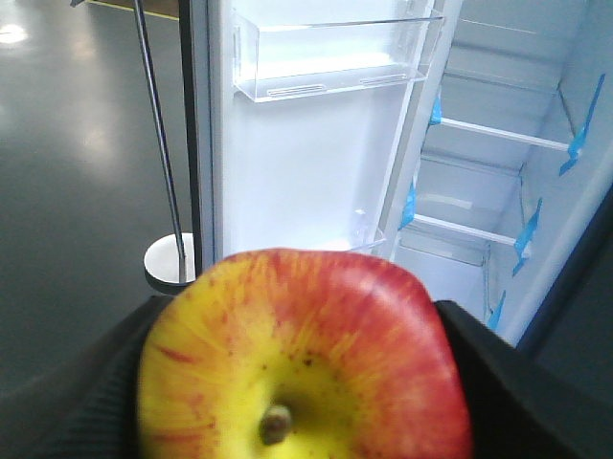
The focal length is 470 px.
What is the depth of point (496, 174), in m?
1.371
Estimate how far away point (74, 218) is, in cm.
201.9
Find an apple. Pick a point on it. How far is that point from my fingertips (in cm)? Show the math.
Where the fingertips would meet: at (304, 333), depth: about 12.0 cm
Apple: at (294, 354), depth: about 8.7 cm
Forward = object depth - fingertip depth = 8.7 - 12.0 = -3.3 cm
Right of the fingertips: about -0.2 cm
Down from the fingertips: about -0.4 cm
Total distance = sqrt(forward^2 + right^2 + down^2) = sqrt((-3.3)^2 + (-0.2)^2 + (-0.4)^2) = 3.3 cm
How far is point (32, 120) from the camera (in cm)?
263.7
